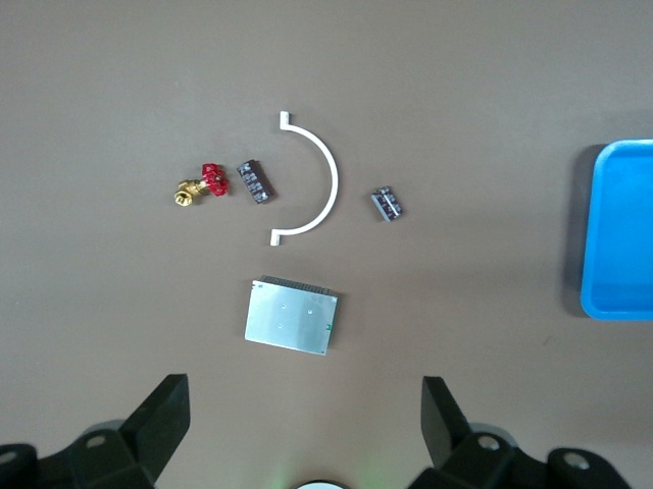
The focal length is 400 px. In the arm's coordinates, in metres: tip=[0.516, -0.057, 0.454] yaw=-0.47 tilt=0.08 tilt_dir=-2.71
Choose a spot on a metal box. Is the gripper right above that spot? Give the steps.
Metal box: pixel (291, 315)
Going straight down, the gripper lands at: (338, 243)
Gap right in the picture ≈ -0.074 m
Gap up in the picture ≈ -0.107 m
Picture right, in the arm's axes = (cos(yaw), sin(yaw)) = (cos(-0.47), sin(-0.47)) = (0.892, -0.453)
Picture up, in the arm's axes = (-sin(yaw), cos(yaw)) = (0.453, 0.892)
Move = gap right × picture right + gap up × picture up = -0.074 × (0.892, -0.453) + (-0.107) × (0.453, 0.892) = (-0.114, -0.062) m
Goal = tip + move = (0.516, -0.057) + (-0.114, -0.062) = (0.402, -0.119) m
Distance to move = √((-0.114)² + (-0.062)²) = 0.130 m
Lined up (within 0.02 m)? 0.130 ≥ 0.02, so no
